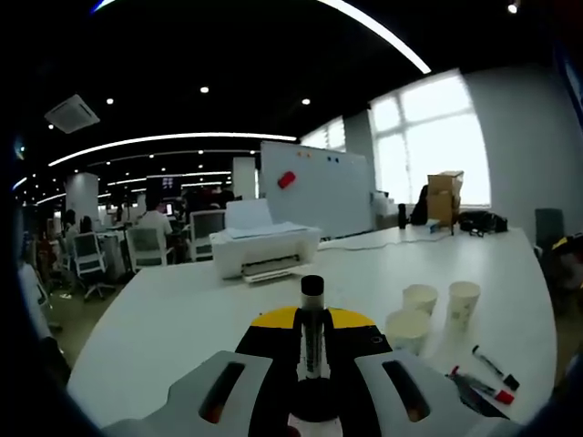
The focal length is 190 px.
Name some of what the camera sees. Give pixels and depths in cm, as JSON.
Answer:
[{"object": "whiteboard marker", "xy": [312, 296], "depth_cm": 10.3}]

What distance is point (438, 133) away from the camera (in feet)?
6.043

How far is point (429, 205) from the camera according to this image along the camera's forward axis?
53.97 inches

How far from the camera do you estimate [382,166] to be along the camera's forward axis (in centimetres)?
277.5

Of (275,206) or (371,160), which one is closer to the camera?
(275,206)

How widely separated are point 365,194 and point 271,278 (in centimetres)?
108.4

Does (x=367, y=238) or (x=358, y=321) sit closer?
(x=358, y=321)

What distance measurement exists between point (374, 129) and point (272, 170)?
8.045 feet

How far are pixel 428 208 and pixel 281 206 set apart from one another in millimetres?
1194

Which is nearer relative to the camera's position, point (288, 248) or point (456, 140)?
point (288, 248)

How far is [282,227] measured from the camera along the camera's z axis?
82.5 centimetres

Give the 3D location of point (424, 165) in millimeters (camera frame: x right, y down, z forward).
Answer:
(1539, -712, 2129)

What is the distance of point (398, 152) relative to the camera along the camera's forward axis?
8.076 feet

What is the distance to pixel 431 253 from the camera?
2.458 ft

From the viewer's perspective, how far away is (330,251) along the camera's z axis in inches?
38.06

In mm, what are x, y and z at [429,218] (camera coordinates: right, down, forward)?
(1018, -9, 1385)

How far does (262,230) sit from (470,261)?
0.862 m

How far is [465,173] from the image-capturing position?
163.4cm
